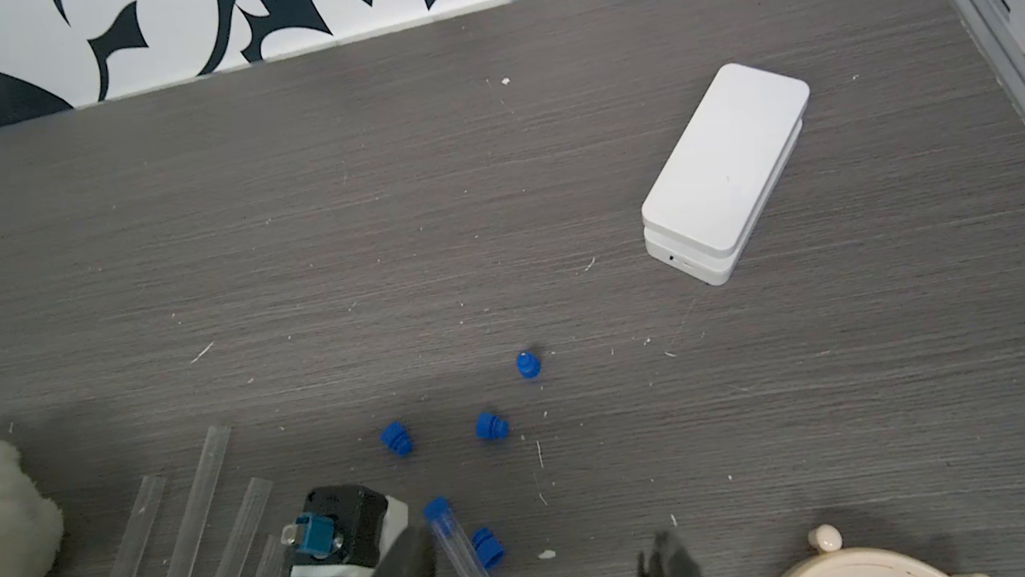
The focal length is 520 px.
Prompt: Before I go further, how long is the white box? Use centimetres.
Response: 15.0 centimeters.

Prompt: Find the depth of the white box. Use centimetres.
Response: 35.7 centimeters.

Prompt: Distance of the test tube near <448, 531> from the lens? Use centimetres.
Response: 34.8 centimeters.

